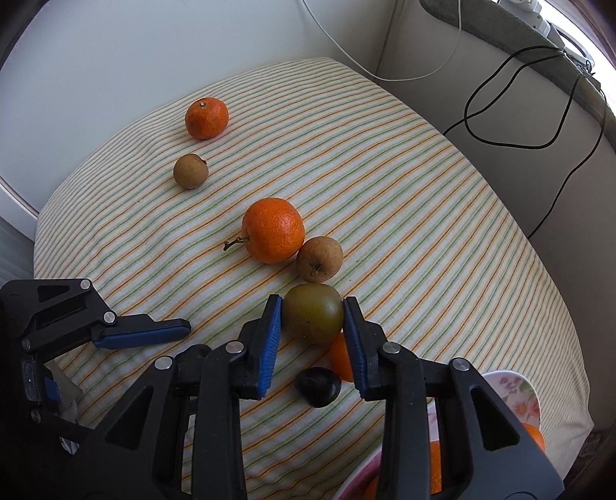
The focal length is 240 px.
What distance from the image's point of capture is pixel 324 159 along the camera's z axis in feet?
0.581

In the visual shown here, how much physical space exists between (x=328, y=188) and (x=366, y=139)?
66mm

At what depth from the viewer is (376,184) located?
6.79 inches

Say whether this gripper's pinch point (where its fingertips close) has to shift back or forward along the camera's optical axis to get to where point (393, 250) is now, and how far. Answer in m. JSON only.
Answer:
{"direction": "forward", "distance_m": 0.021}

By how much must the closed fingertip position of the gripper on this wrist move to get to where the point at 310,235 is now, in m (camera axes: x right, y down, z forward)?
(-0.001, -0.041, 0.021)

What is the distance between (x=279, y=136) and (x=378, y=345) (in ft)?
0.565

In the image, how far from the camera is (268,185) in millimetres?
162

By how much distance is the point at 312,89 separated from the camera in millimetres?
220

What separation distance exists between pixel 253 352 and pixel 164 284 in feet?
0.289

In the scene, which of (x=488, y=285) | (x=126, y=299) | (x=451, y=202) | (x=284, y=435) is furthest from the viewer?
(x=451, y=202)

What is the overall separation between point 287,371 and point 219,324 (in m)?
0.046

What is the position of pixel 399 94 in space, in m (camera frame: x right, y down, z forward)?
(0.157, -0.258, 0.331)

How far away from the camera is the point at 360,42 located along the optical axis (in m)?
0.280

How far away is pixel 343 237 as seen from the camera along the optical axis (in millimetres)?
152

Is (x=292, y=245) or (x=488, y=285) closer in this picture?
(x=292, y=245)

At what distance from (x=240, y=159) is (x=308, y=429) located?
190 mm

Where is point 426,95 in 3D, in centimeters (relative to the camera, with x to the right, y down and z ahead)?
(18.6, -23.5, 29.1)

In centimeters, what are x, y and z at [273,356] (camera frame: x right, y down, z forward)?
(-1.4, 4.5, 8.5)

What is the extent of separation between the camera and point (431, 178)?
0.588ft

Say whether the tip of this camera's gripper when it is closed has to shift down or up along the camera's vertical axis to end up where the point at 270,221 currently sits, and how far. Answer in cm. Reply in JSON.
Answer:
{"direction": "up", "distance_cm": 4.7}

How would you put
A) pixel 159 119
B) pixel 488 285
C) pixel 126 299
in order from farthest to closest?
pixel 159 119 → pixel 488 285 → pixel 126 299

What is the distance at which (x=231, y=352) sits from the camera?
0.072m

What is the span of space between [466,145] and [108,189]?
17.47 inches

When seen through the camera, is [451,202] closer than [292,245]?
No

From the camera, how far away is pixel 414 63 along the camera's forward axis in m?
0.277

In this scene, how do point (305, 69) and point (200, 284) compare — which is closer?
point (200, 284)

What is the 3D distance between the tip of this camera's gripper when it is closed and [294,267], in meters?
0.027
